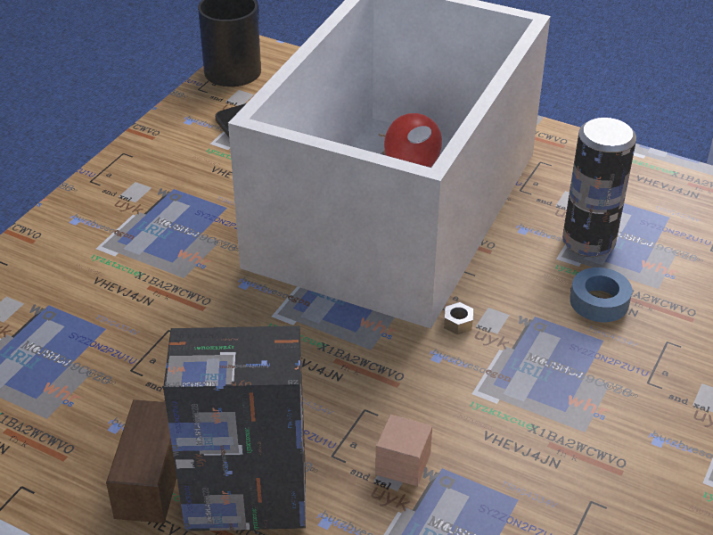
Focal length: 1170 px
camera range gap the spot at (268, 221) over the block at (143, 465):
18.6 cm
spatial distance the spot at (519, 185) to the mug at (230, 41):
37.5 cm
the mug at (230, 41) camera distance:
134.2 cm
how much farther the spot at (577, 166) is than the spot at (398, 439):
16.8 cm
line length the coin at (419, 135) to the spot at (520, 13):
15.7 cm
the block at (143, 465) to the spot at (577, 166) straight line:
49.0 cm
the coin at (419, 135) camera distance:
119.5 cm
